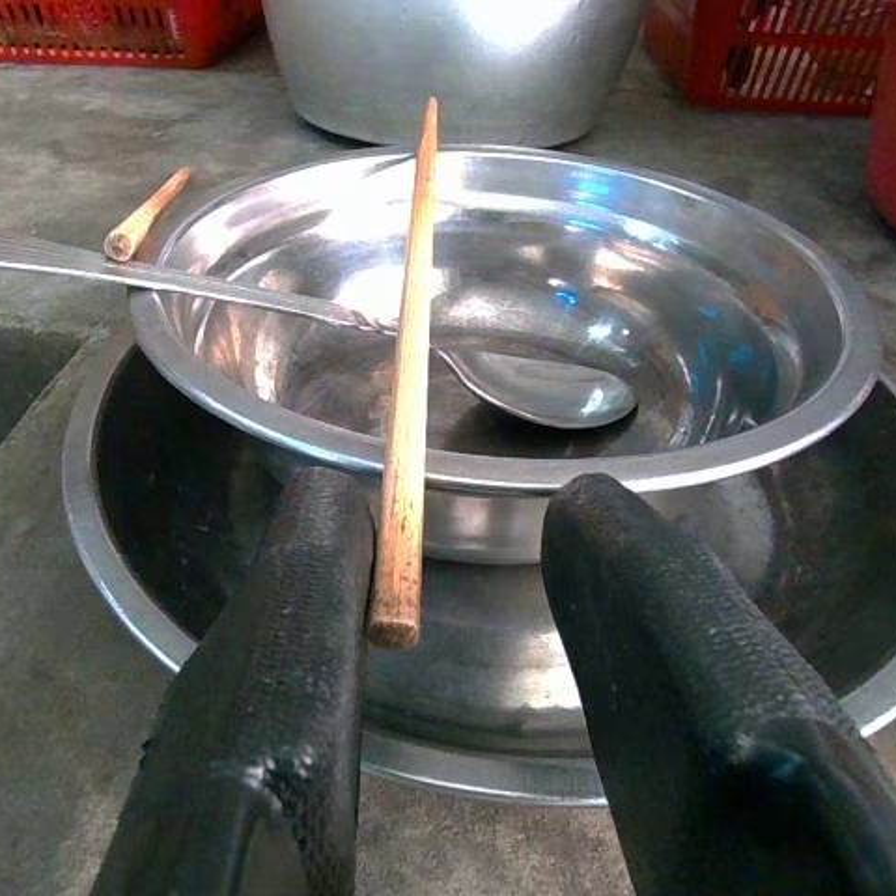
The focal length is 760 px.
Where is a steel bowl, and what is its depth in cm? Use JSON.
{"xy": [521, 73], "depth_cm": 34.7}
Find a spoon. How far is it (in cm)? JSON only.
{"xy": [551, 392], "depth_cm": 19.3}
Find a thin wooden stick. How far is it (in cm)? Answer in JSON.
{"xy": [392, 626], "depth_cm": 8.9}
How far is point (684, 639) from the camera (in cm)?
6.5
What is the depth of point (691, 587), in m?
0.070
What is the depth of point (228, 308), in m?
0.181
